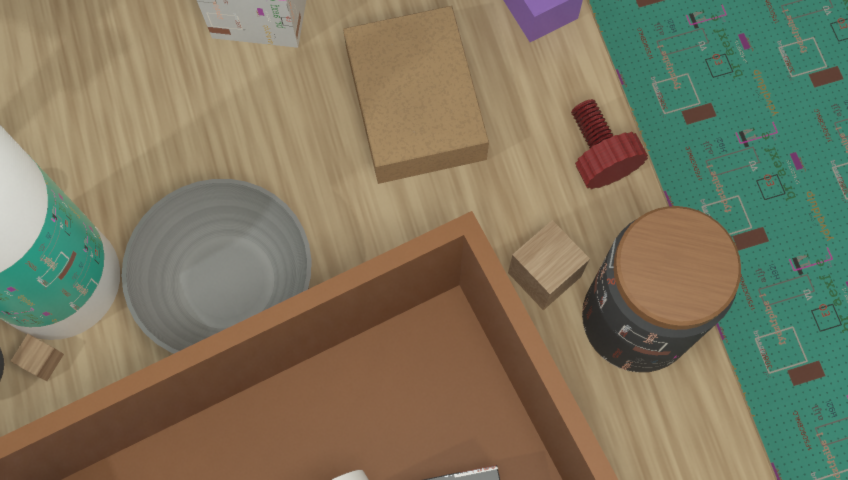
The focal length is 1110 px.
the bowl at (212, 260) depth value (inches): 30.8
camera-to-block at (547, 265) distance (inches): 29.0
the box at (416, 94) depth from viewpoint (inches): 30.9
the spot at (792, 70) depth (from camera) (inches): 62.0
